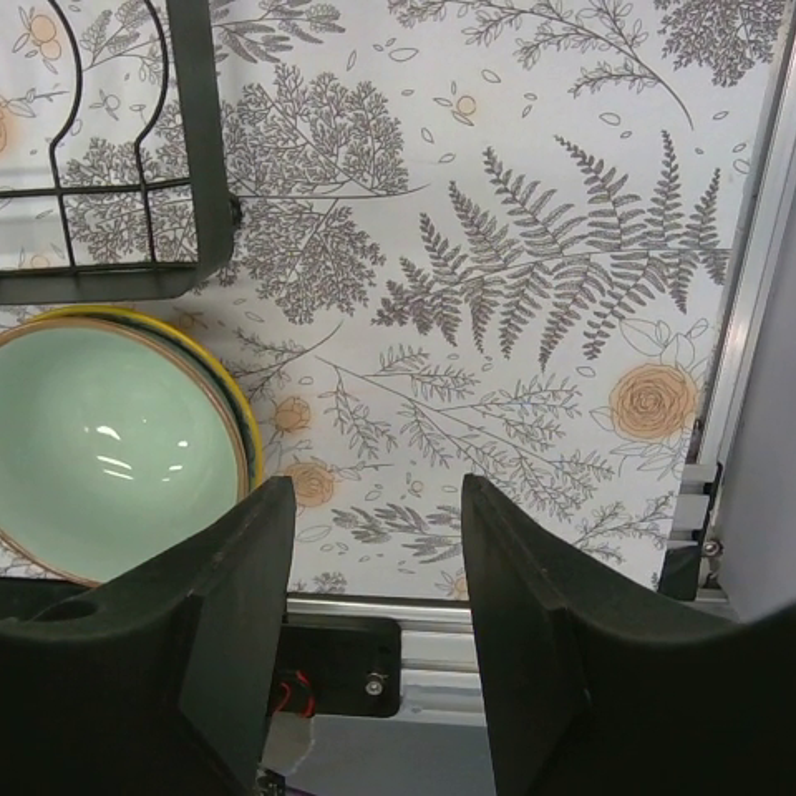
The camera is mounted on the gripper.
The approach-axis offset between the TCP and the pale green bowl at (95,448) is 8.8 centimetres.
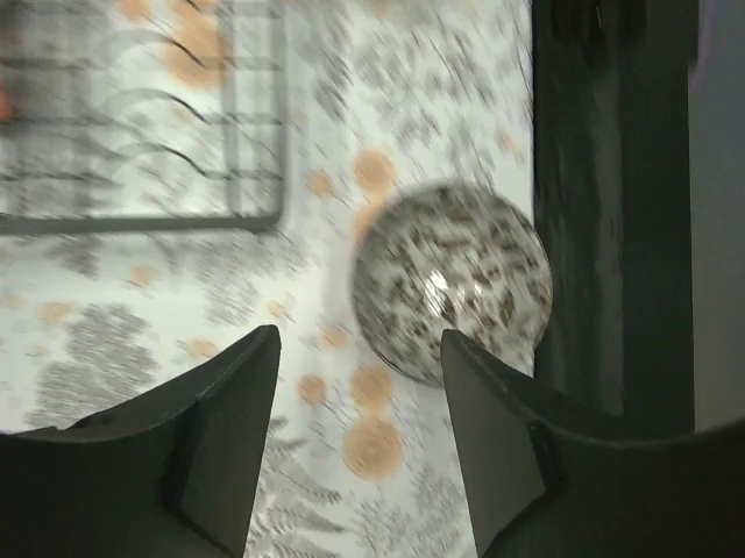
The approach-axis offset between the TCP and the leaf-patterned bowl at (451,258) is 12.8 centimetres.
